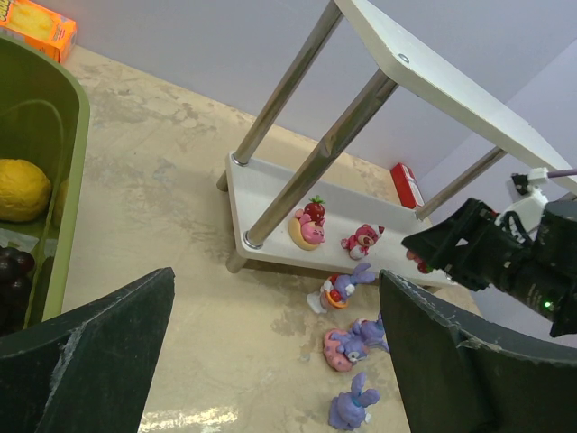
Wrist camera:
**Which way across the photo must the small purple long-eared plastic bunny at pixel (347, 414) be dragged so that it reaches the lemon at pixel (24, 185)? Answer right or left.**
left

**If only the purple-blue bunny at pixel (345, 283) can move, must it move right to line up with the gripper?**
no

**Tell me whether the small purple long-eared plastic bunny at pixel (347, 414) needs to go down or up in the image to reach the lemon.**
up

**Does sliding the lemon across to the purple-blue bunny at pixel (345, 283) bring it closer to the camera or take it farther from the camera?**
farther

